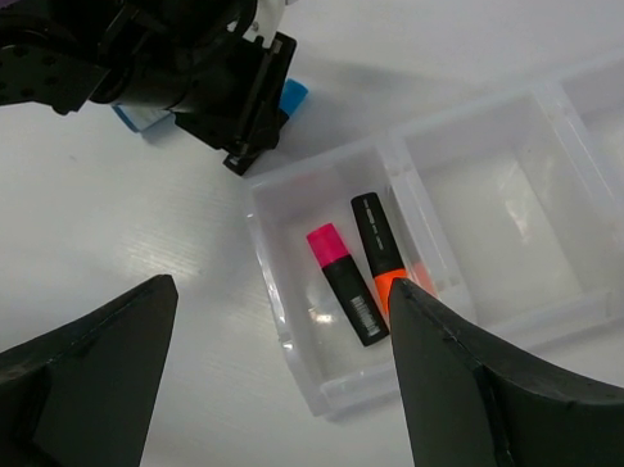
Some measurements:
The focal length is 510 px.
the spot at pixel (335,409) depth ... 37.3 centimeters
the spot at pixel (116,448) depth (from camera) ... 10.5 centimeters
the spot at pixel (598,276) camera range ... 37.0 centimeters
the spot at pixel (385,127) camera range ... 46.2 centimeters
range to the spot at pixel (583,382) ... 7.6 centimeters
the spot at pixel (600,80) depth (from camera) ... 38.4 centimeters
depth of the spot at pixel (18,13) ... 21.3 centimeters
